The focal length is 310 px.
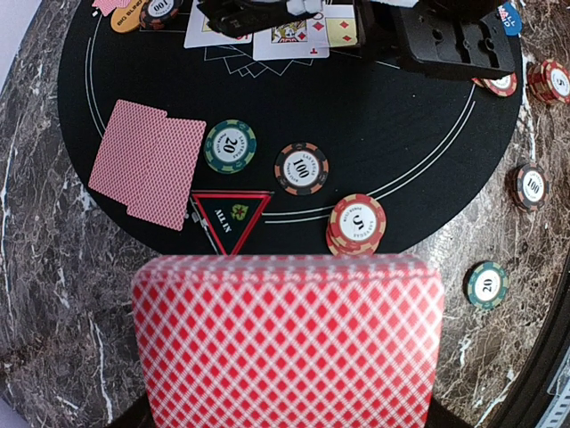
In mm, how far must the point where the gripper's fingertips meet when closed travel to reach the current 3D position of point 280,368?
46

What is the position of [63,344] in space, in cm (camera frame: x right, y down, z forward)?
(-24.3, 14.7, 26.7)

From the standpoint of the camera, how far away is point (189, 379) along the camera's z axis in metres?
0.056

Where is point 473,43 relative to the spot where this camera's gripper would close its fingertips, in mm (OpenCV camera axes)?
(83, -129, 7)

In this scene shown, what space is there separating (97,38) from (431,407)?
0.384 m

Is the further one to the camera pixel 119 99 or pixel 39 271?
pixel 39 271

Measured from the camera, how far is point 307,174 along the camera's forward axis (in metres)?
0.224

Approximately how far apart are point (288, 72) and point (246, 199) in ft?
0.351

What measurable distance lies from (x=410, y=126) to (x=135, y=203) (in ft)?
0.769

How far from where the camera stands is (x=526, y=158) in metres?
0.203

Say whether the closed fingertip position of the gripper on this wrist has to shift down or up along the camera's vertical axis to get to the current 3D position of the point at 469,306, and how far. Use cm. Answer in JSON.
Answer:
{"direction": "down", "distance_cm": 2.2}

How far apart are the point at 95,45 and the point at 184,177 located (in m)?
0.197

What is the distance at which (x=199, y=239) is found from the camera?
0.784ft

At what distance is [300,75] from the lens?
0.226 meters

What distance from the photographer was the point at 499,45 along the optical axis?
101mm

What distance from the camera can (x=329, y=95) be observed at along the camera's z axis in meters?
0.223

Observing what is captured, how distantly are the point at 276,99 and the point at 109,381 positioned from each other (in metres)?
0.324

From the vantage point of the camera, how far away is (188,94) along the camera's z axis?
238 millimetres

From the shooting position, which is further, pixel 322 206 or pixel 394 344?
pixel 322 206

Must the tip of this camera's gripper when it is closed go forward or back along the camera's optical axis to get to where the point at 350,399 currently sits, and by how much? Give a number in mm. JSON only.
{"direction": "back", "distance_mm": 40}

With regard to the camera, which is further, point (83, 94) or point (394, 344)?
point (83, 94)

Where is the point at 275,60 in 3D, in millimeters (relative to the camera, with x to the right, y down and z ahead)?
(-1, -126, 228)

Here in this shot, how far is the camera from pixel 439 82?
0.211 metres

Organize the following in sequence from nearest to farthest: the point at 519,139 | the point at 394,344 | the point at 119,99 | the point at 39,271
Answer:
the point at 394,344 → the point at 519,139 → the point at 119,99 → the point at 39,271

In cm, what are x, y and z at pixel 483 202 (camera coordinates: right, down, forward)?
(16.8, -1.0, 21.1)

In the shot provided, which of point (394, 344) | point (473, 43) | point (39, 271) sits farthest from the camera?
point (39, 271)

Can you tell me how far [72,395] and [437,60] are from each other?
17.94 inches
